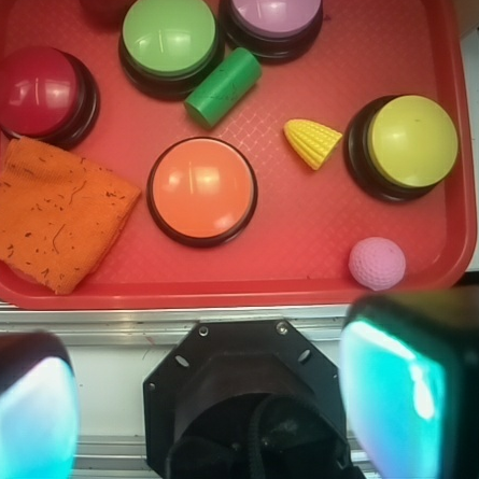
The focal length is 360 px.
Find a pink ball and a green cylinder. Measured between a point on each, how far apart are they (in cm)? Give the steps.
Pink ball: at (378, 263), depth ≈ 26.5 cm
Green cylinder: at (223, 85), depth ≈ 26.1 cm
Gap across the image ≈ 17.6 cm
Depth gap = 26.5 - 26.1 = 0.4 cm
Distance = √(gap across the image² + depth gap²) = √(17.6² + 0.4²) = 17.6 cm
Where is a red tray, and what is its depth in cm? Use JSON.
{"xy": [422, 70], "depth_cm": 29.6}
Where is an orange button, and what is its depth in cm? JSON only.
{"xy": [203, 188], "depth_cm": 25.3}
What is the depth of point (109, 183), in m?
0.273
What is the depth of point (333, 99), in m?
0.294
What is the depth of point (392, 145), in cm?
25.5
